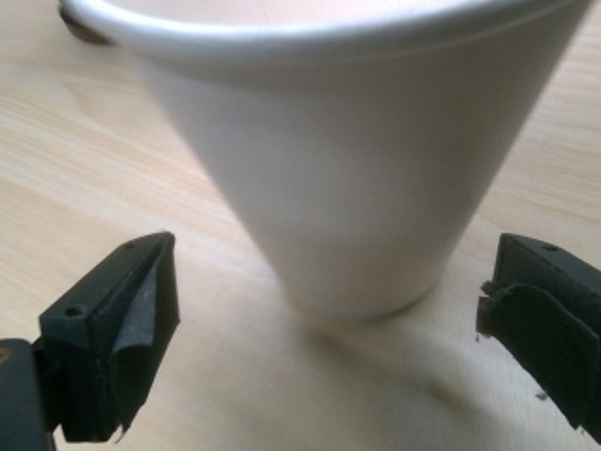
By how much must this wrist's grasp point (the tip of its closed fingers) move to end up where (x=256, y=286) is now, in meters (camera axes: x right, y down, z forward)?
(-0.023, 0.016, 0.036)

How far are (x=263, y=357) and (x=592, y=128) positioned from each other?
159 mm

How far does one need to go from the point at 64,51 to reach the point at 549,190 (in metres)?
0.296

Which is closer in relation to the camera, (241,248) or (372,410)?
(372,410)

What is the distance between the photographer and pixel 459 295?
0.136m

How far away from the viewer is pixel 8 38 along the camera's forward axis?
29.3cm

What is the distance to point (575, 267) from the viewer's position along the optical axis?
77mm

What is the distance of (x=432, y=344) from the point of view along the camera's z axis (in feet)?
0.421

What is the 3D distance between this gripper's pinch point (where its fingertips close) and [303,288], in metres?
0.023

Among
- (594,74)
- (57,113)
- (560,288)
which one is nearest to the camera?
(560,288)

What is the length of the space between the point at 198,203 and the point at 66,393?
12.0 cm

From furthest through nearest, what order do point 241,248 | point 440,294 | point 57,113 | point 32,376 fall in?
1. point 57,113
2. point 241,248
3. point 440,294
4. point 32,376

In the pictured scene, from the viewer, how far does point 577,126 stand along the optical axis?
0.169 metres

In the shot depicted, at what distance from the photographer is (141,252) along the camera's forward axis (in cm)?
8.1

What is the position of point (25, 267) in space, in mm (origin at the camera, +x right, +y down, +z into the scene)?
(-117, 18, 171)

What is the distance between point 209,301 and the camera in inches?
5.84

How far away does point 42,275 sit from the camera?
16.7 centimetres

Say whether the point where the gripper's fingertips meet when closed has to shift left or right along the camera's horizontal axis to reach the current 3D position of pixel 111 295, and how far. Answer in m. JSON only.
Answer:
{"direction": "left", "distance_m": 0.038}

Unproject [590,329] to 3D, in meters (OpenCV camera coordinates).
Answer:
(0.048, 0.017, 0.068)

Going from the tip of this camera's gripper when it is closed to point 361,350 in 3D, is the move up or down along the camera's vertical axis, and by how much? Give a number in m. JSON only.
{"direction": "down", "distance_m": 0.033}

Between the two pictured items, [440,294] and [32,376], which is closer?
[32,376]

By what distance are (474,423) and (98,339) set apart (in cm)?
10.3

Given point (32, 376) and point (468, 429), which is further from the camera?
point (468, 429)

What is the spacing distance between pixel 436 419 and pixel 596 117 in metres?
0.142

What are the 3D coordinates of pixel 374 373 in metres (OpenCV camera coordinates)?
(0.023, 0.045, 0.126)

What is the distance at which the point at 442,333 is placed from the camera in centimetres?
13.0
